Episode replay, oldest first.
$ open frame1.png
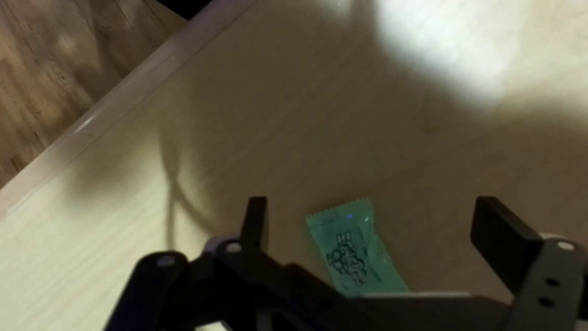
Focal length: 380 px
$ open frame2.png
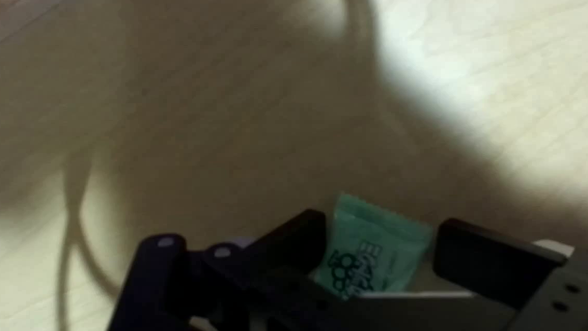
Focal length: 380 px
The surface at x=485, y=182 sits 144 millimeters from the camera.
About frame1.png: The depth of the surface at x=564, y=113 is 173 millimeters.
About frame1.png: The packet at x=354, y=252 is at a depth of 199 millimeters.
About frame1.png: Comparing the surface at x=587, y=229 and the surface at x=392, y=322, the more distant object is the surface at x=587, y=229.
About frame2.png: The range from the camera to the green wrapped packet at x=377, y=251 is 142 millimeters.
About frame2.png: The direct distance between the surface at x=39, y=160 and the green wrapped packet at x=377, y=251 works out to 156 millimeters.
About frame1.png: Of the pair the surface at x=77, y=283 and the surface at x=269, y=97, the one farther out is the surface at x=77, y=283.
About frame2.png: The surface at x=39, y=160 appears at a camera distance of 176 millimeters.
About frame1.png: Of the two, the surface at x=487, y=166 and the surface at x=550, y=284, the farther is the surface at x=487, y=166.
